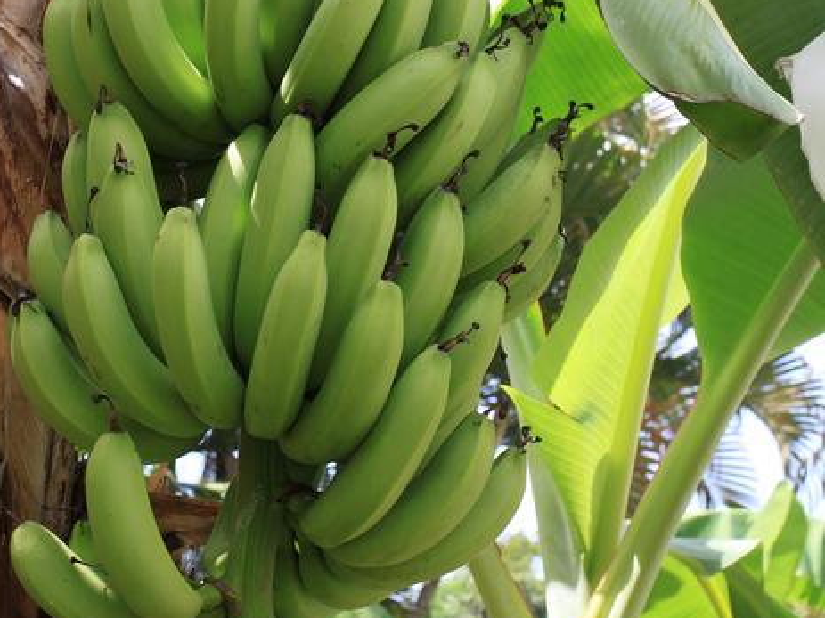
Of the large green leaf @ (x=612, y=346) and the banana bunch, the more distant from the viewpoint is the large green leaf.
